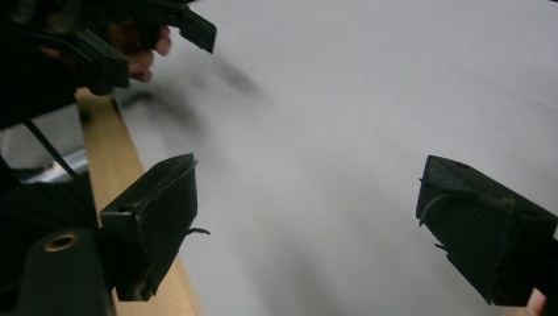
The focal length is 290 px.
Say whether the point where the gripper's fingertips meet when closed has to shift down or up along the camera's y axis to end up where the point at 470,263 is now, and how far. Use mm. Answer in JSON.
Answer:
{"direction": "down", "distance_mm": 21}

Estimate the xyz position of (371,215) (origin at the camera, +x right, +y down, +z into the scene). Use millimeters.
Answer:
(66, 41, 203)

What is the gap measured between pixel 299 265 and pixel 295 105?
0.528ft

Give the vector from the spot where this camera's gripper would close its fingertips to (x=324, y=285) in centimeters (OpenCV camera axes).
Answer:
(2.0, 7.3, 6.6)

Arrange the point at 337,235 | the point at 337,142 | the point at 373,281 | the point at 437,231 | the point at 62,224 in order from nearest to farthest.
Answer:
the point at 437,231
the point at 373,281
the point at 337,235
the point at 337,142
the point at 62,224

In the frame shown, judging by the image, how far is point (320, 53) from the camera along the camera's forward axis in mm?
347

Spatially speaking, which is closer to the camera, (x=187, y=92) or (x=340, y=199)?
(x=340, y=199)

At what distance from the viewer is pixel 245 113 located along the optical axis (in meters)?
0.295

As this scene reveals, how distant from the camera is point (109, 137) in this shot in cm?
31.2

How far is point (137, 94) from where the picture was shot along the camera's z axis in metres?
0.350

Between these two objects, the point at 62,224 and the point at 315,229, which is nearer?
the point at 315,229

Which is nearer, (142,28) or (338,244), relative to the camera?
(338,244)

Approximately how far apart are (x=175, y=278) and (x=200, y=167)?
0.094 m

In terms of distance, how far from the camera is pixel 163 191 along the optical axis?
0.238 ft

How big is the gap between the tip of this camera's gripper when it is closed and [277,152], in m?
0.144

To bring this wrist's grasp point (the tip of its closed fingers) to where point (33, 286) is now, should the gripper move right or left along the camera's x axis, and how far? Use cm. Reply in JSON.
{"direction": "left", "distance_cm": 5.0}

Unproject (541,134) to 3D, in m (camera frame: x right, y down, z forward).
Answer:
(0.207, -0.018, 0.224)

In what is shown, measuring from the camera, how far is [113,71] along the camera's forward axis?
7.32 inches

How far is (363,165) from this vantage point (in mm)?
232

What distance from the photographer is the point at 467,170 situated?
80 millimetres

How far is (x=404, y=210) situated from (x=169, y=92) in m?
0.284

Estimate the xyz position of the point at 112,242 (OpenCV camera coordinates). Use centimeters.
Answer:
(-3.7, 1.9, 6.3)

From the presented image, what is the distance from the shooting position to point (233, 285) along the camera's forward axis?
18.7 cm

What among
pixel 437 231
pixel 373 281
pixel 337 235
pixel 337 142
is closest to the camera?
pixel 437 231

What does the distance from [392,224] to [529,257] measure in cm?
13.7

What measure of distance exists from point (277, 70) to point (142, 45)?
0.471ft

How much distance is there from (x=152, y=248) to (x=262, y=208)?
15.5 centimetres
